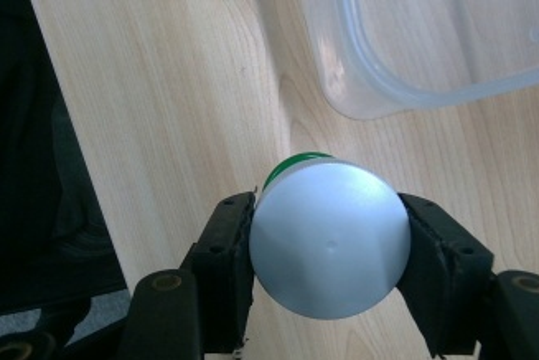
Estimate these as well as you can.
(1) Width across the silver-bottomed can, please. Measure in inches. Number only.
Solution: 1.6
